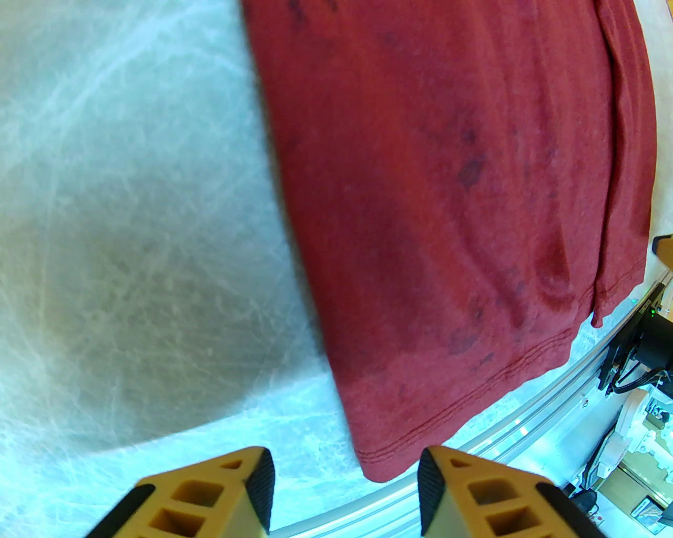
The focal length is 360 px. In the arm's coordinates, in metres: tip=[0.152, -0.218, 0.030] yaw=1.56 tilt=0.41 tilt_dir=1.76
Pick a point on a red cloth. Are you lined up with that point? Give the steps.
Red cloth: pixel (466, 150)
Spot straight below the gripper: (289, 394)
Error right in the image ≈ 0.053 m
Error up in the image ≈ 0.078 m
Image right, in the arm's axes = (cos(yaw), sin(yaw)) = (cos(1.56), sin(1.56)) = (0.011, 1.000)
Image up, in the arm's axes = (-sin(yaw), cos(yaw)) = (-1.000, 0.011)
Move = error right × image right + error up × image up = 0.053 × (0.011, 1.000) + 0.078 × (-1.000, 0.011) = (-0.077, 0.054) m
New position = tip + move = (0.152, -0.218) + (-0.077, 0.054) = (0.075, -0.164) m
Distance to move = √((-0.077)² + 0.054²) = 0.094 m
Lined up (within 0.02 m)? 0.094 ≥ 0.02, so no
